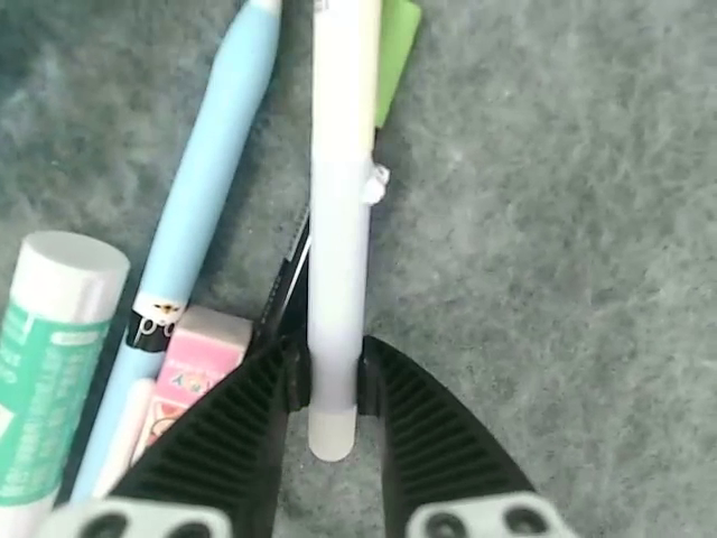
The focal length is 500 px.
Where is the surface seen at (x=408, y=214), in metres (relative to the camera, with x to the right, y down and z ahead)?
(0.010, -0.014, 0.124)

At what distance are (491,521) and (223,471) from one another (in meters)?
0.04

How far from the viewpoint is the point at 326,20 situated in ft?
0.31

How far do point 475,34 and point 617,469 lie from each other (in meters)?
0.13

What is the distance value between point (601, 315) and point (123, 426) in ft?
0.41

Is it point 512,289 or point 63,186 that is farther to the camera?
point 512,289

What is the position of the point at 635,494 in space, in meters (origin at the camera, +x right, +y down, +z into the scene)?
(0.084, 0.071, 0.160)

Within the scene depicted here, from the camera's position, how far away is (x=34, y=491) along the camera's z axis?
0.370 feet

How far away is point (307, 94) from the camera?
11.3cm

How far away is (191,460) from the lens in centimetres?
8.6

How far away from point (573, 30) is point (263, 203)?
0.08m

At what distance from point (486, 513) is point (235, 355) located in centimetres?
6.3

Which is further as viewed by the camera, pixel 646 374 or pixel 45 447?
pixel 646 374

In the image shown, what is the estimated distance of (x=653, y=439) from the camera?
0.507ft

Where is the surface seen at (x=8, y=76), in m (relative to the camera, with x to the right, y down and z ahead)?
(-0.075, -0.040, 0.104)

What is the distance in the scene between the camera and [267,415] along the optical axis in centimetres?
9.9

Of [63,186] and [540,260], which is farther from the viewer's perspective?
[540,260]

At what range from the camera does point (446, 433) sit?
0.314 ft

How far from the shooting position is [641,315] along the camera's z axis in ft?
0.46

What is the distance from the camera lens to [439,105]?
11.7 cm
